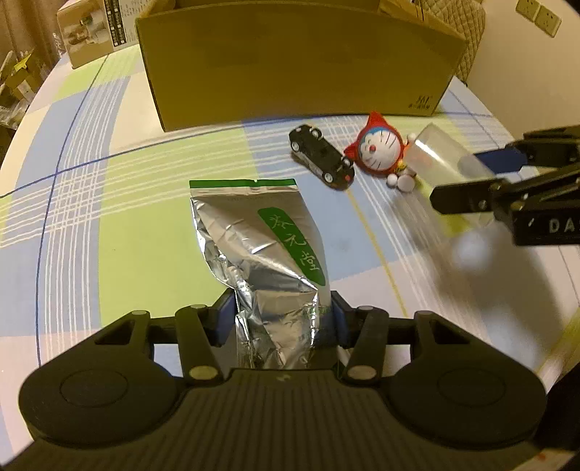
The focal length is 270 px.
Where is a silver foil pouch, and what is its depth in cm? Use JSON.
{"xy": [258, 237], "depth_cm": 14.1}
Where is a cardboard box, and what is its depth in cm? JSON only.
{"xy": [220, 62], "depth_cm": 19.2}
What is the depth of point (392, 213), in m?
0.222
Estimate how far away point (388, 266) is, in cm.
19.7
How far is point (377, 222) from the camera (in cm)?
21.6
